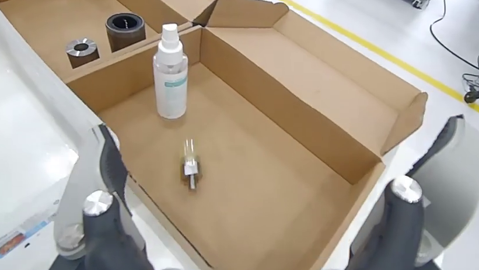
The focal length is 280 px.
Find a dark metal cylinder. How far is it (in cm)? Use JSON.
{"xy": [125, 28], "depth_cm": 41.3}
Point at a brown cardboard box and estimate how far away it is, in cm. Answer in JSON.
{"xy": [290, 118], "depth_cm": 39.8}
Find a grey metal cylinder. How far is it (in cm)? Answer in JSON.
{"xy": [83, 50], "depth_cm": 36.6}
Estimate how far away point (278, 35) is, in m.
0.556
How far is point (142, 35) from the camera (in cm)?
40.1
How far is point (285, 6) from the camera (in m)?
0.589
